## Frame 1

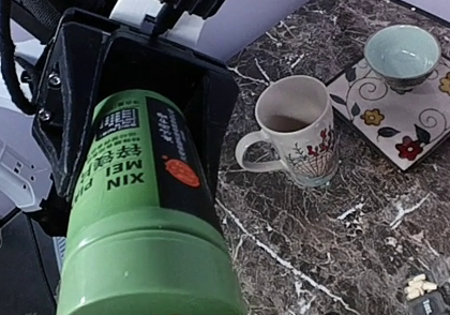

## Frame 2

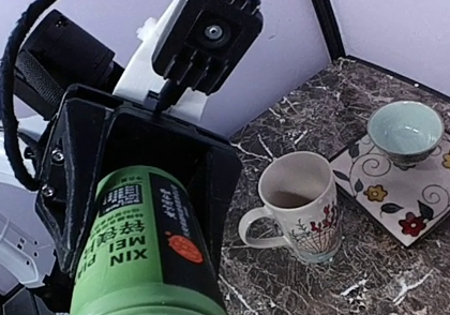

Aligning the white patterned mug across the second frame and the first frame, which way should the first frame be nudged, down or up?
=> down
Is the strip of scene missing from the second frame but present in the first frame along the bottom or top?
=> bottom
